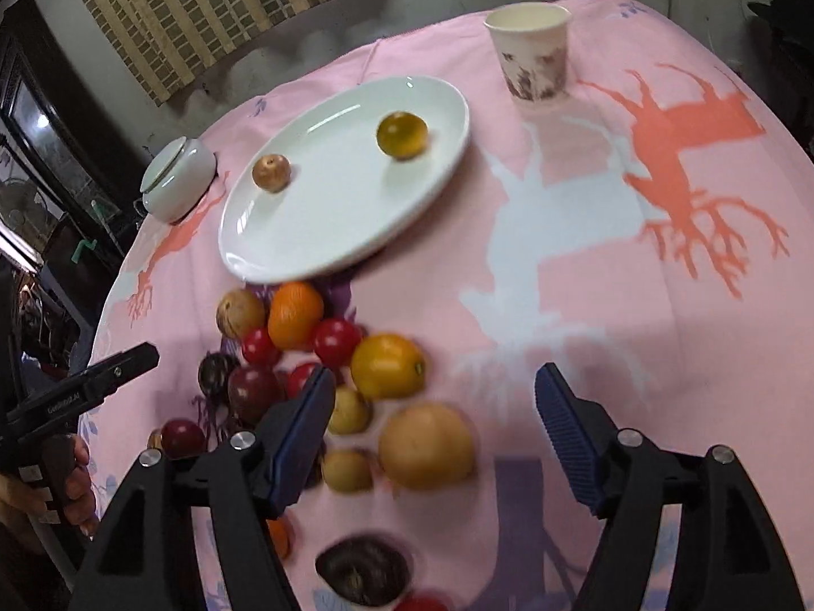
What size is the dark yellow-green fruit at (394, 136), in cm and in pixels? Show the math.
Real span ≈ 4.4 cm
Edge pixels: (375, 136), (429, 136)
Span in the image = 429 − 375 = 54 px
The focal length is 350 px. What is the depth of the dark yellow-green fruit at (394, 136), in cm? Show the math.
Distance from the camera = focal length × real span ÷ span in the image = 350 × 4.4 ÷ 54 = 28.5 cm
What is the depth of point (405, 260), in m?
0.235
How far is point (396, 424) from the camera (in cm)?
15.4
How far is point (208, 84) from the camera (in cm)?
85.4
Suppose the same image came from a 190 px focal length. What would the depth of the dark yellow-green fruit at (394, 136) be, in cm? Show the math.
Distance from the camera = focal length × real span ÷ span in the image = 190 × 4.4 ÷ 54 = 15.5 cm
